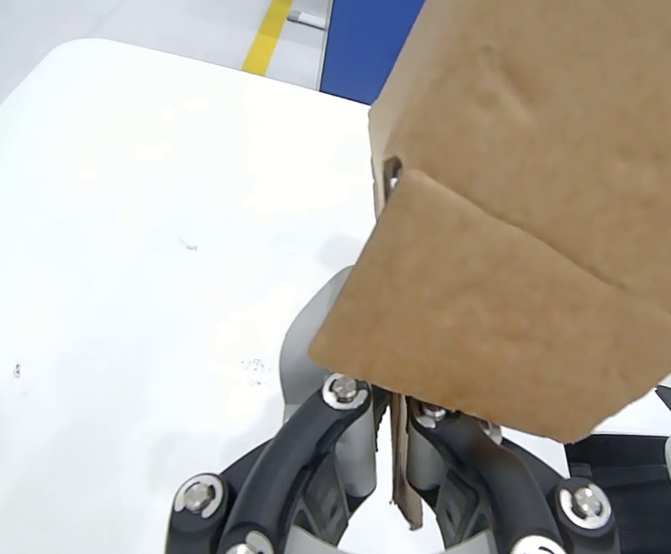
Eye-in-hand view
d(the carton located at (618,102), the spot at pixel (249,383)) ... 31.4 cm
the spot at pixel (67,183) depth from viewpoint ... 40.5 cm
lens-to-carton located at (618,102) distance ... 5.2 cm
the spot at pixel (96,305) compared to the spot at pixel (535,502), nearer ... the spot at pixel (535,502)
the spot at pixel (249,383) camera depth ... 32.5 cm
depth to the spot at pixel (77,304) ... 33.8 cm
